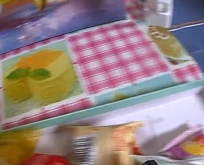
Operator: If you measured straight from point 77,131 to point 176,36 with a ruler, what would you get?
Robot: About 24.2 cm
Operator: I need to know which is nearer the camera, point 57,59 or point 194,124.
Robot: Point 194,124
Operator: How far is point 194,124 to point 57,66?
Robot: About 20.3 cm
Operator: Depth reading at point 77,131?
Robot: About 16.0 cm
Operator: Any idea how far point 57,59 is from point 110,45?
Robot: About 8.4 cm
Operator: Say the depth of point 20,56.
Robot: About 29.8 cm
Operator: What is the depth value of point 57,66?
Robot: About 28.0 cm
